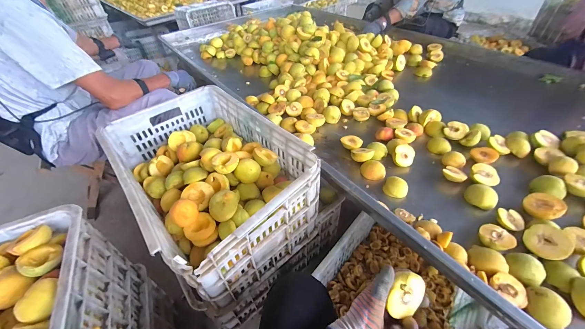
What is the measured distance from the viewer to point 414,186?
65.8cm

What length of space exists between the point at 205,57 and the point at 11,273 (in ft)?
4.282

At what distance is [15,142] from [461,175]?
4.881ft

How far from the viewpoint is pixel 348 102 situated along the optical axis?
0.926 meters

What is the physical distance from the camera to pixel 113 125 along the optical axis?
2.333 feet

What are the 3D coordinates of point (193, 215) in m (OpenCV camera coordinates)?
(-0.217, 0.112, 0.539)

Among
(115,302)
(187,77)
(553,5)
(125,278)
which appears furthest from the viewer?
(553,5)

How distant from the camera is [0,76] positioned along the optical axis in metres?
0.741

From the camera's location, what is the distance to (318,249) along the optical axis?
3.025ft

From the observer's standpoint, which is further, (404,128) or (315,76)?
(315,76)

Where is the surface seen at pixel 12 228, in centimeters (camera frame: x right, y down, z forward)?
(-53.9, 12.2, 47.3)

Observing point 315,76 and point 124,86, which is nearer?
point 124,86

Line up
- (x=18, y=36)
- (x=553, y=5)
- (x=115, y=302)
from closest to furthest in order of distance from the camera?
(x=115, y=302), (x=18, y=36), (x=553, y=5)

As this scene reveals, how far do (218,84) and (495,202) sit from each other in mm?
1045

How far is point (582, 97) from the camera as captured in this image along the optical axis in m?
0.910

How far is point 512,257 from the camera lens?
0.494m

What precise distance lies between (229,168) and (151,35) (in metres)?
2.453

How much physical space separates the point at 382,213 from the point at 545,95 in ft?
3.346

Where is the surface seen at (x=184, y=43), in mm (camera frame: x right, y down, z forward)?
(-742, -830, 1692)

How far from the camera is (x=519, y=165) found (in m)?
0.702

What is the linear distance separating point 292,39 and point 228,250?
104.8 cm

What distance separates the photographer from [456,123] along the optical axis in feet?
2.546

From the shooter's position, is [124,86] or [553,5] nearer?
[124,86]
